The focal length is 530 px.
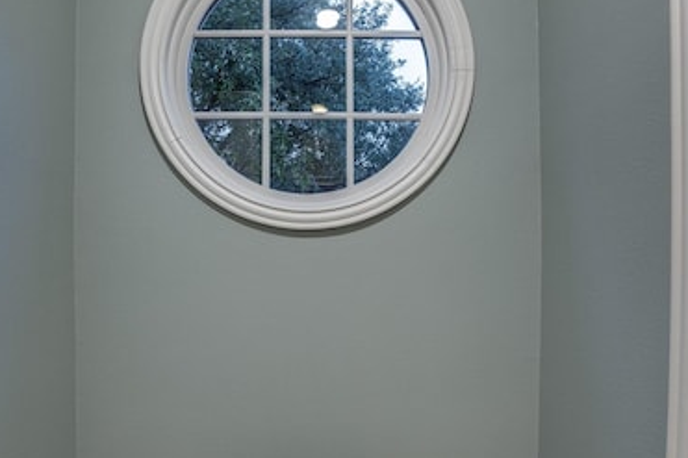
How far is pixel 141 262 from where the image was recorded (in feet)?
5.27

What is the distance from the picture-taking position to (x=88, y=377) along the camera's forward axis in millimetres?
1559

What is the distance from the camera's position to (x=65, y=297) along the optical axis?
152cm

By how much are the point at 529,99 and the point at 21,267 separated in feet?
5.08

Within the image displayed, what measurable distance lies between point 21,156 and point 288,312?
0.84 metres

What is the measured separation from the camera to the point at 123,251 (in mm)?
1606

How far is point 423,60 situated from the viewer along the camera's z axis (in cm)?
183

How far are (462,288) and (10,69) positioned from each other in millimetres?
1375

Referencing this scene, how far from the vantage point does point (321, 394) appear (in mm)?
1606

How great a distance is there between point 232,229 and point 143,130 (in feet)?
1.36

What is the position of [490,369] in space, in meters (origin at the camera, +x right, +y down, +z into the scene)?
(0.45, 0.44, 1.65)

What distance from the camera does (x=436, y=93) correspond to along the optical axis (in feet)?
5.85

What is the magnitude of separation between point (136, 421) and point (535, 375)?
49.2 inches

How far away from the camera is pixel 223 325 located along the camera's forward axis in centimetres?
161

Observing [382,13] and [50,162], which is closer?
[50,162]

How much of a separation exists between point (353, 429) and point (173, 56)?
4.29 feet

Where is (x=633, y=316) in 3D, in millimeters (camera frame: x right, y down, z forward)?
(620, 194, 1180)

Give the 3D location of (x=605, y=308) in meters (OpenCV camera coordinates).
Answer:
(0.62, 0.20, 1.30)

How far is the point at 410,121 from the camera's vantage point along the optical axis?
180cm

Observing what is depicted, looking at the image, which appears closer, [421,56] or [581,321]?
[581,321]
